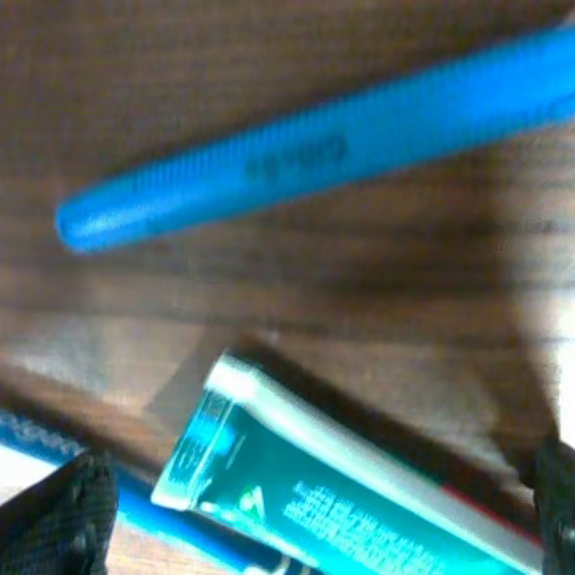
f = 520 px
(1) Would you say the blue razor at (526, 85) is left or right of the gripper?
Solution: Right.
